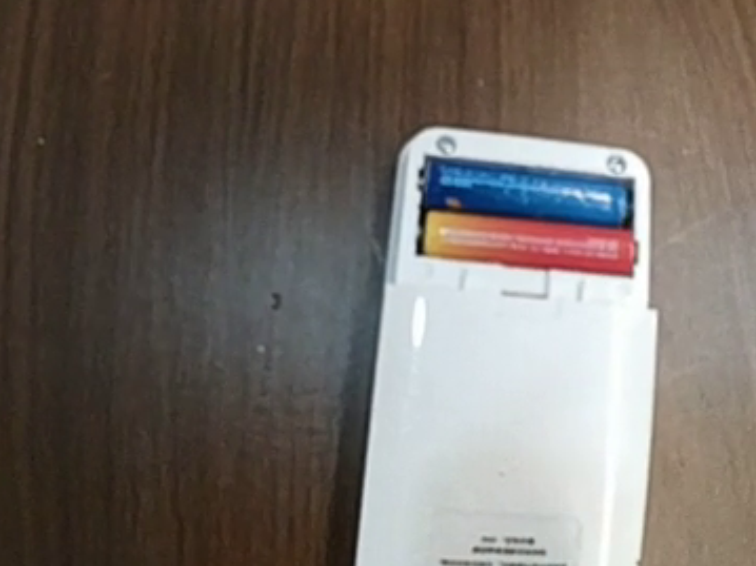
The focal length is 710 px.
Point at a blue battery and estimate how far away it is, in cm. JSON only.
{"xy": [474, 188], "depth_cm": 14.0}
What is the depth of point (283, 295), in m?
0.151
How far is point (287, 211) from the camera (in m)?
0.155
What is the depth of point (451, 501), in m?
0.126
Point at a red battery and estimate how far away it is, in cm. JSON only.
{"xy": [451, 236], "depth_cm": 13.9}
